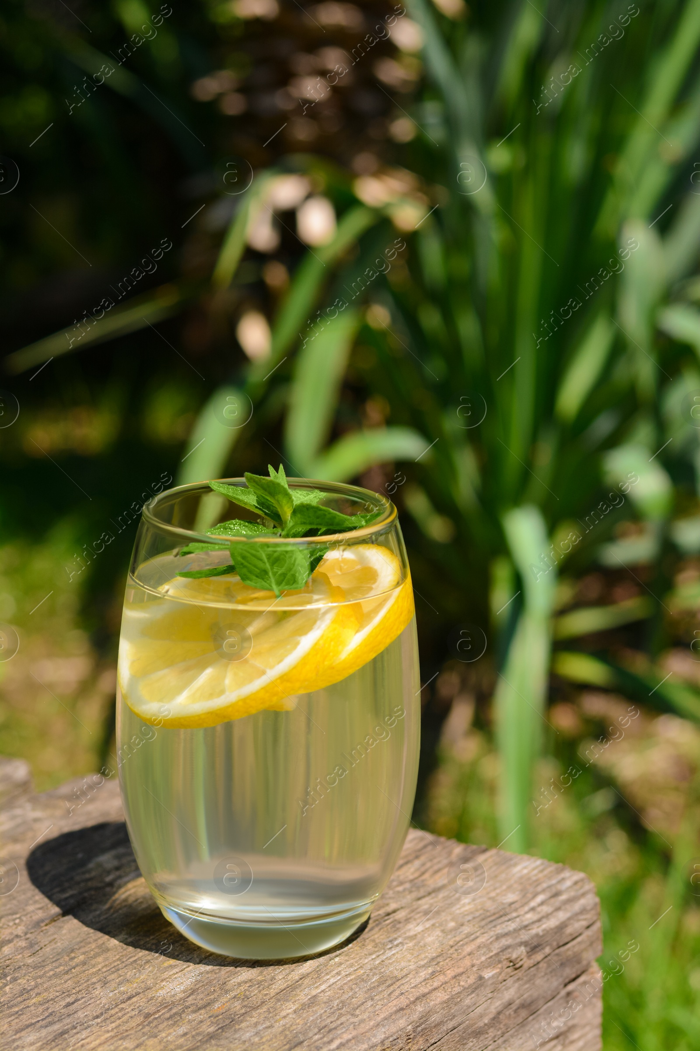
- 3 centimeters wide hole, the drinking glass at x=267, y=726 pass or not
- no
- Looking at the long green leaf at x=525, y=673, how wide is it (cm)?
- Close to 2.1 centimeters.
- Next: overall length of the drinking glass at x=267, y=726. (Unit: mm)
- 110 millimeters, roughly.
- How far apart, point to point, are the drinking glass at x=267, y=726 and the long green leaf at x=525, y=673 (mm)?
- Just about 359 millimeters.
